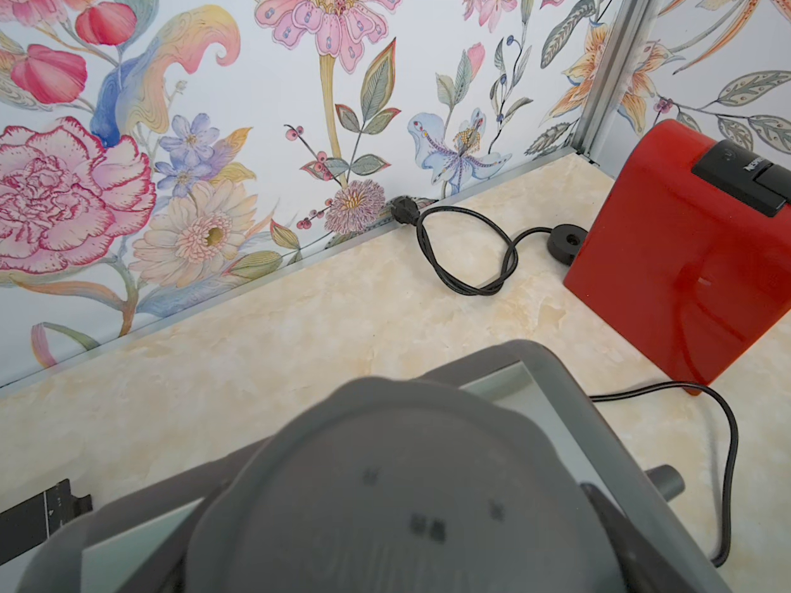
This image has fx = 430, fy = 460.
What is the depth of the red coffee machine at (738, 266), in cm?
38.8
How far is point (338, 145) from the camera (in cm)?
49.0
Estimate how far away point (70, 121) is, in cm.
33.0
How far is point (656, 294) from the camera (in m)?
0.444
